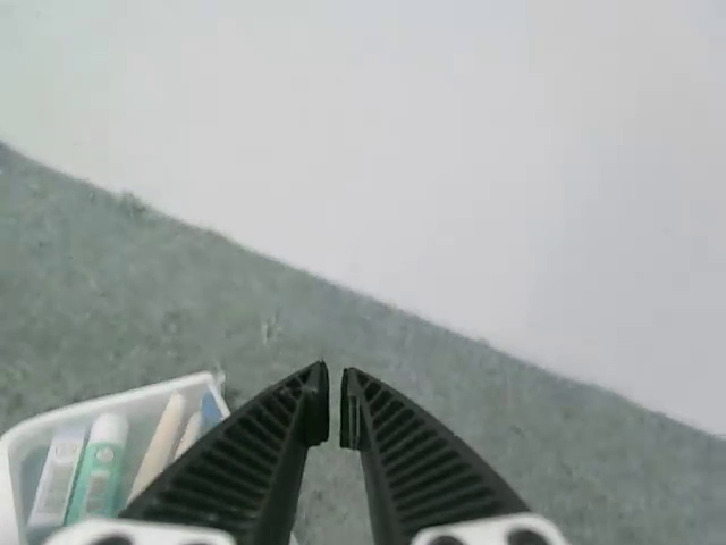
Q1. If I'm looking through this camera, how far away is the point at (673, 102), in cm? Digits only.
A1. 36.8

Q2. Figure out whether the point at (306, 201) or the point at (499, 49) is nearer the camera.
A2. point at (499, 49)

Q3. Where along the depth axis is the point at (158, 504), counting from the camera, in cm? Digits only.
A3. 8.1

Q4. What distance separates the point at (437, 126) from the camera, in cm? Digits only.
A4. 42.3

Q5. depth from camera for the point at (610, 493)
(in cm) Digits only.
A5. 36.1

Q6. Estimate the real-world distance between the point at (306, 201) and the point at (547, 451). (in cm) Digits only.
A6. 29.8

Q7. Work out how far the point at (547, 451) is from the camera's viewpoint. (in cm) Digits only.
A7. 38.1

